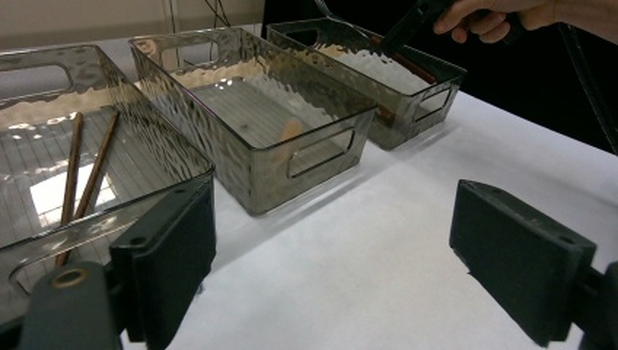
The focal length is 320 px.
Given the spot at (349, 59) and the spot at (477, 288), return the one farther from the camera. spot at (349, 59)
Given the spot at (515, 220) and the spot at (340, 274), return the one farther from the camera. spot at (340, 274)
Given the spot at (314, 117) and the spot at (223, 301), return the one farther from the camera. spot at (314, 117)
